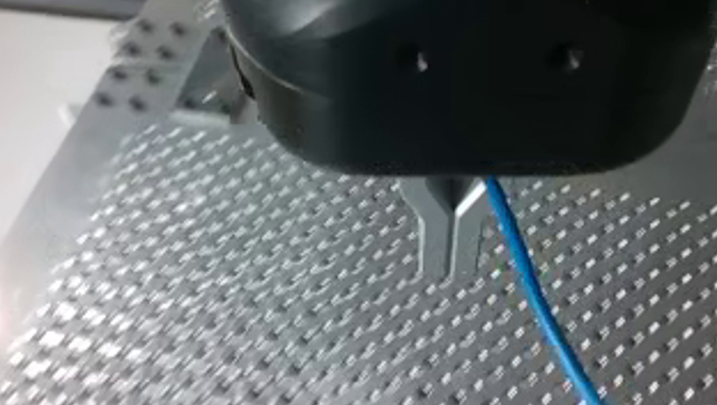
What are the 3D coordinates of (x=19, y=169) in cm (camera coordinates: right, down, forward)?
(-26.5, -2.5, 56.5)

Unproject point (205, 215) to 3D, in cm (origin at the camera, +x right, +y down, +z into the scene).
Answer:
(-10.9, 0.9, 50.7)

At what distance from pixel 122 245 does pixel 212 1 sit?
0.855 feet

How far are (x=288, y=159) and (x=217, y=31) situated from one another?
15.8 centimetres

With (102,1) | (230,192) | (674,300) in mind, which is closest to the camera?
(674,300)

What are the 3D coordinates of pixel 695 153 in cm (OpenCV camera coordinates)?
(24.4, -3.6, 49.9)

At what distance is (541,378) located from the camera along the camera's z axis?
409 millimetres

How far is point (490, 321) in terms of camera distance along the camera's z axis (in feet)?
1.425

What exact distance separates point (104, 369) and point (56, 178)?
0.556 feet

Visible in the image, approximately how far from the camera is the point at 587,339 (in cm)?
42.1

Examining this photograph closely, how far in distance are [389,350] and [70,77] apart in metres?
0.399

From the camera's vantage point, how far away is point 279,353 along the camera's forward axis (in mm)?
435

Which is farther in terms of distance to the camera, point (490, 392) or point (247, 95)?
point (247, 95)

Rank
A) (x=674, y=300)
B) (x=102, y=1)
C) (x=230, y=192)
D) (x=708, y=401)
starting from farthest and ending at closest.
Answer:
(x=102, y=1), (x=230, y=192), (x=674, y=300), (x=708, y=401)

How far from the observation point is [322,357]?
0.432m

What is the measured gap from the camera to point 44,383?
1.439 feet

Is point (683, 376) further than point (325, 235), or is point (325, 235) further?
point (325, 235)

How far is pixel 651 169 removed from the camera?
494 mm

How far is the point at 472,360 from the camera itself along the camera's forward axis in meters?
0.420

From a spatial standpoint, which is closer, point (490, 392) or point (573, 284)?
point (490, 392)

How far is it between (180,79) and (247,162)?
10.9 centimetres

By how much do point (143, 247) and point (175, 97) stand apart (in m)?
0.141

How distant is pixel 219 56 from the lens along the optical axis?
1.953ft
